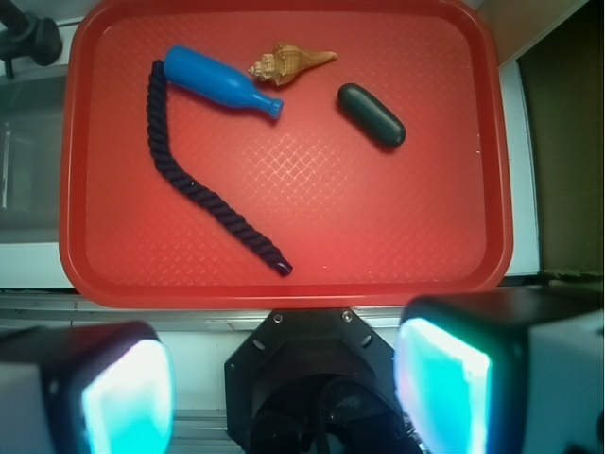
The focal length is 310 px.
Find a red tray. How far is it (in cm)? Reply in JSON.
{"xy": [312, 274], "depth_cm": 27.9}
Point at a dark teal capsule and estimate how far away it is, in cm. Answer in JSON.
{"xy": [371, 113], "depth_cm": 26.9}
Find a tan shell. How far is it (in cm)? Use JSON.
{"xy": [288, 64], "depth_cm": 26.2}
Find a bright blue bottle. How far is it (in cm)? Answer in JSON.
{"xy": [219, 87], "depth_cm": 26.1}
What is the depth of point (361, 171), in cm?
28.5
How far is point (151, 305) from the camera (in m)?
0.266
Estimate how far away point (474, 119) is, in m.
0.292
